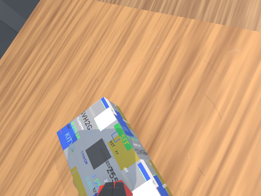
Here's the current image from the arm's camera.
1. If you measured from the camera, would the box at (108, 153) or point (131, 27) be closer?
The box at (108, 153).
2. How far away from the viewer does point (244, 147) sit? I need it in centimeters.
12.7 cm.
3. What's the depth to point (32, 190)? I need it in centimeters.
17.8 cm.
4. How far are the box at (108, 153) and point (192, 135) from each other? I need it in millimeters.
68 mm.
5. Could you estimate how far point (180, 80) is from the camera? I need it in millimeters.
160 mm.
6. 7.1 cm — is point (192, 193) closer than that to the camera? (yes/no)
No.
